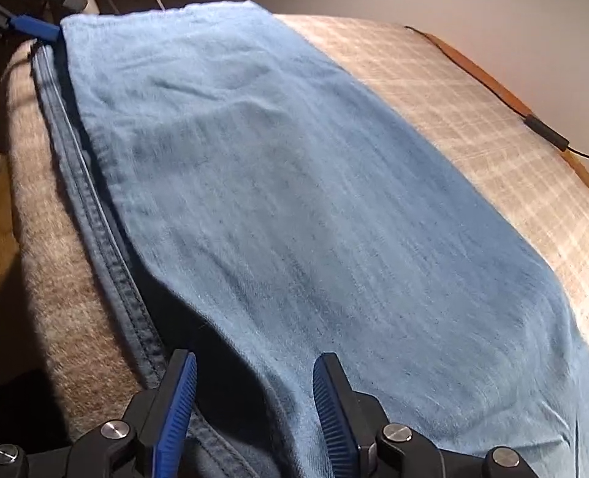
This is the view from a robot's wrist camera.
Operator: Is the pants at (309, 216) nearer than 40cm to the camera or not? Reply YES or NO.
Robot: YES.
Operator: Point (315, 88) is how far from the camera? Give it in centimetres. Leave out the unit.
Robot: 26.8
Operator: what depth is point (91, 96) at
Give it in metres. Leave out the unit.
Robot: 0.203
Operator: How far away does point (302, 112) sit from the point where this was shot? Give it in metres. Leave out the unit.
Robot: 0.237
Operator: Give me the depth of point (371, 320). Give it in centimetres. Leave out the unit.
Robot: 15.7
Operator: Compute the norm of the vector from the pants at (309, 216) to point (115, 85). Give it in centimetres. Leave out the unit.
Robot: 15.6
